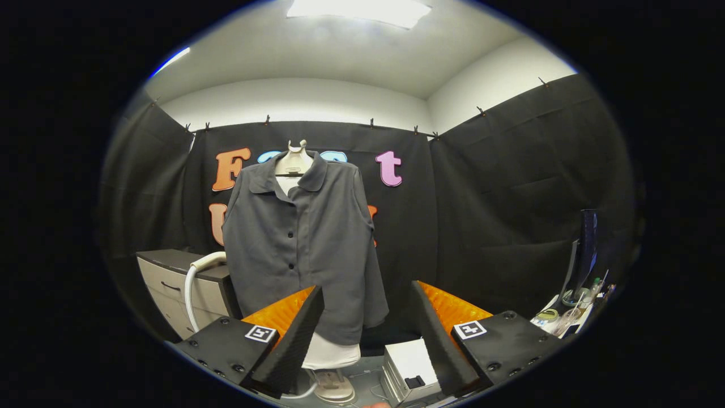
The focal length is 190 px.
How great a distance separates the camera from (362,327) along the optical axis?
0.456 meters

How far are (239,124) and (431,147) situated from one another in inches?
63.36

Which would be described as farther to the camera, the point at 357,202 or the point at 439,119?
the point at 439,119

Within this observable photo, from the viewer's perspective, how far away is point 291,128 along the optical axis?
1.163m

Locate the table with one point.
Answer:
(368, 377)

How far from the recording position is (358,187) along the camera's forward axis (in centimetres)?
54.5

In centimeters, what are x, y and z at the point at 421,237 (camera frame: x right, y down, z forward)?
(37.5, 21.0, 124.4)

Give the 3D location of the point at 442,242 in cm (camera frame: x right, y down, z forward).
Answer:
(55.6, 26.7, 128.6)

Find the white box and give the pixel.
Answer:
[408, 371]

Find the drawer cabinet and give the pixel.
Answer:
[170, 283]

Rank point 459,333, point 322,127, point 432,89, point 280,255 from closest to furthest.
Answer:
1. point 459,333
2. point 280,255
3. point 322,127
4. point 432,89

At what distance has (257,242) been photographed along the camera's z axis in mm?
450

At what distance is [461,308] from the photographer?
9.3cm

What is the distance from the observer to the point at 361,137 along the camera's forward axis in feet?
4.171

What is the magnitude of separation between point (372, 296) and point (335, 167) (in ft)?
1.555

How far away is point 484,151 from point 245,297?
1.467m

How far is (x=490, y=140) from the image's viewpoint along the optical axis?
0.922 metres

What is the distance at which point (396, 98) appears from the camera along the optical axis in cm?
205.8

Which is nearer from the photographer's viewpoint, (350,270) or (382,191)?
(350,270)

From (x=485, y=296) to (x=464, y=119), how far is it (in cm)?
191.4

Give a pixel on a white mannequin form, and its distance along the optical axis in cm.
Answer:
(294, 161), 54.5 cm
